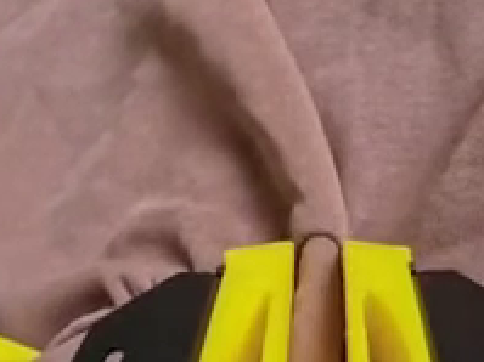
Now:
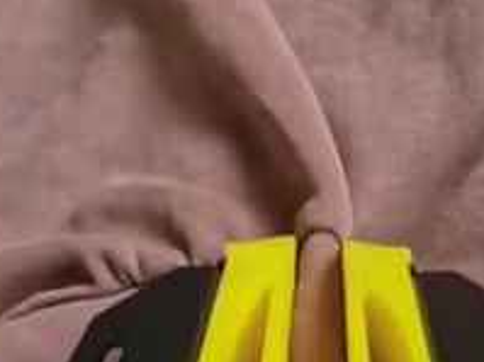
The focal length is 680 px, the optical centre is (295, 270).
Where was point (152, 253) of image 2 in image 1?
[160, 270]
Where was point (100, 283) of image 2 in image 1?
[117, 302]
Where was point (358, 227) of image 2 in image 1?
[355, 225]
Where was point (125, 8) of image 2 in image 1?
[151, 41]
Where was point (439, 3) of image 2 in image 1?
out of view
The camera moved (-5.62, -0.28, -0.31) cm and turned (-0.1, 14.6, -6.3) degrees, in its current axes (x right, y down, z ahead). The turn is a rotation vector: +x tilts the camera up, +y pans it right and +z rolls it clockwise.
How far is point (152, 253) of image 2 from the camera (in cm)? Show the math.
Match in image 1: (160, 270)
Lens distortion: small
Without the rotation = (160, 270) rotated by (0.1, -14.6, 6.3) degrees = (-33, 242)
Shift in x = -33 - 152 = -185 px
Pixels from centre = -33 - 295 = -328 px
Depth = (focal length × move right - pixels from centre × move ahead) / shift = (680 × (-5.62) - (-328) × (-0.31)) / (-185) = (-3821.6 - 101.68) / (-185) = -3923.28 / (-185) = 21.2 cm
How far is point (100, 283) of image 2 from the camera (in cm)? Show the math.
Match in image 1: (117, 302)
Lens distortion: small
Without the rotation = (117, 302) rotated by (0.1, -14.6, 6.3) degrees = (-89, 272)
Shift in x = -89 - 100 = -189 px
Pixels from centre = -89 - 295 = -384 px
Depth = (focal length × move right - pixels from centre × move ahead) / shift = (680 × (-5.62) - (-384) × (-0.31)) / (-189) = (-3821.6 - 119.04) / (-189) = -3940.64 / (-189) = 20.8 cm
